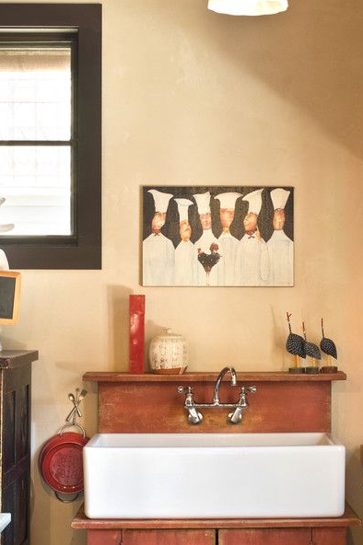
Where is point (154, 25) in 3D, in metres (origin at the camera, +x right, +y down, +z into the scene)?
(-0.11, -1.06, 3.57)

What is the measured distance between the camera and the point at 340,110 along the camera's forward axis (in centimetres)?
352

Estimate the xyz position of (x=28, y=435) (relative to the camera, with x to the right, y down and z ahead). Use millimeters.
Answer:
(-656, 700, 3428)

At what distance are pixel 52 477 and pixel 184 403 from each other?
0.64 meters

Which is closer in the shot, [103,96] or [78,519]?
[78,519]

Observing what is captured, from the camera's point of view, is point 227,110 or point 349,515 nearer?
point 349,515

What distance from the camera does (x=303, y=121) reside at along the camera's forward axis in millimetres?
3526

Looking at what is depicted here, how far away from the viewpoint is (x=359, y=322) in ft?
11.4

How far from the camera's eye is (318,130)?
3.52 meters

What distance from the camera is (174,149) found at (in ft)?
11.6

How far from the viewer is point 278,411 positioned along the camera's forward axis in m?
3.38

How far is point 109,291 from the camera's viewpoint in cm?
352

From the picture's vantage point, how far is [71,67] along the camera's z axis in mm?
3671

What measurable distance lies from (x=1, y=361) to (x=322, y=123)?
5.55 feet

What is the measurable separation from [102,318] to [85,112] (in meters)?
0.89

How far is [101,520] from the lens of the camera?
2.96 m

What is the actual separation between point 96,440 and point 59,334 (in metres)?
0.53

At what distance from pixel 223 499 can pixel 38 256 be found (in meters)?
1.34

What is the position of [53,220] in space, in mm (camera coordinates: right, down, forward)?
(-570, -230, 3667)

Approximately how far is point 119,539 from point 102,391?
2.19 feet
